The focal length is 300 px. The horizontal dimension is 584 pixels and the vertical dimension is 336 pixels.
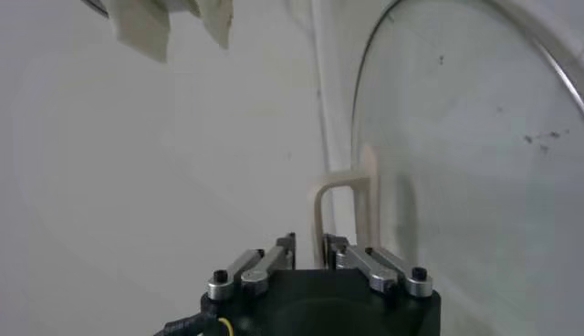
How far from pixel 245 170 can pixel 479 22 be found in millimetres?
476

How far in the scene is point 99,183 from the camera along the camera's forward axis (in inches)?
21.90

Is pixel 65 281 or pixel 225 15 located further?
pixel 65 281

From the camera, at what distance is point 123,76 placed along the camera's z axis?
532mm

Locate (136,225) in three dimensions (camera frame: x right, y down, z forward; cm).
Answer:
(-29.7, 10.1, 57.1)

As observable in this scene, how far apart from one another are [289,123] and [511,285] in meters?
0.465

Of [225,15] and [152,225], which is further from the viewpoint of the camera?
[152,225]

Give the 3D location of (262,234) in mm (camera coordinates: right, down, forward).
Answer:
(-58, 119, 589)

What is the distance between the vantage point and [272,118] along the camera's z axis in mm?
559

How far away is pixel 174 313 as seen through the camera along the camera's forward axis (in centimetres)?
60.0

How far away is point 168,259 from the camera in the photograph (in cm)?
58.4

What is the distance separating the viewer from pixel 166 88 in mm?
540

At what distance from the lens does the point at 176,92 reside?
542 mm

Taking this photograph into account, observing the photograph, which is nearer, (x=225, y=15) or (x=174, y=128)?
(x=225, y=15)

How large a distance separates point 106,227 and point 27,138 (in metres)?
0.210

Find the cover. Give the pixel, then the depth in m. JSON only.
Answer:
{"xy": [475, 163], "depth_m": 0.144}

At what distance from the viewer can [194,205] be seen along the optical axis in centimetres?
57.3

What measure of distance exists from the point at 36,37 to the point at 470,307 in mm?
716
